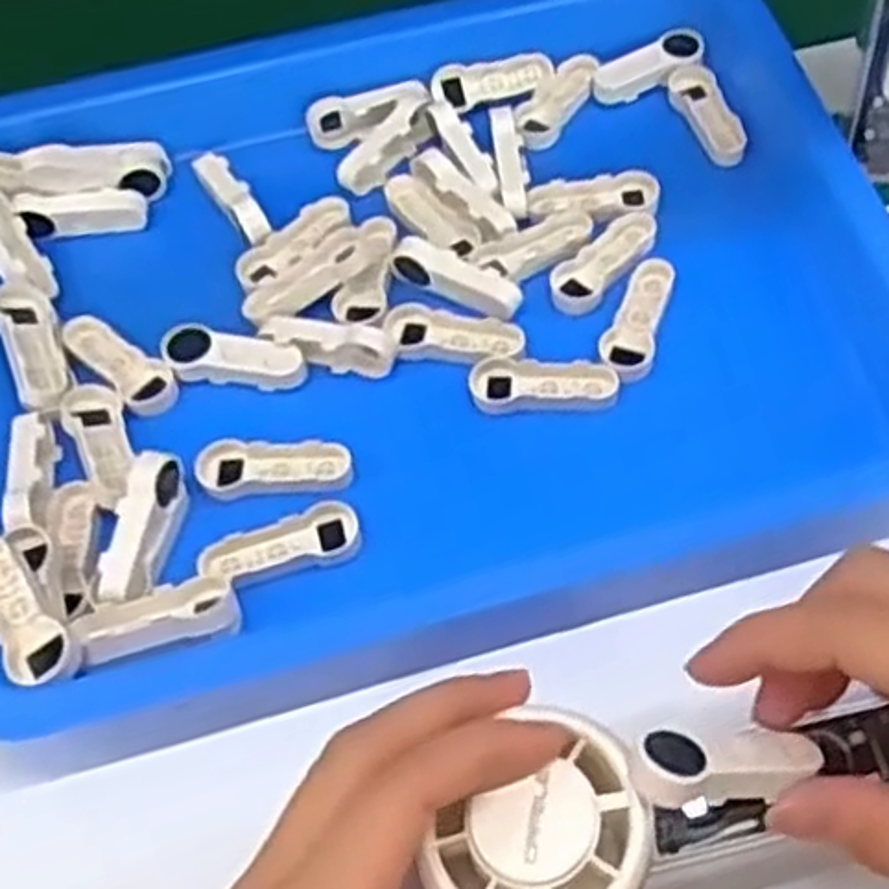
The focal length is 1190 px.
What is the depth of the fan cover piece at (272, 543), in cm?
37.9
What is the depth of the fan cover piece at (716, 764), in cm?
29.0
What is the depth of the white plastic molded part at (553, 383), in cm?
41.0
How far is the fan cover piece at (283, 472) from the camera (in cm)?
39.6
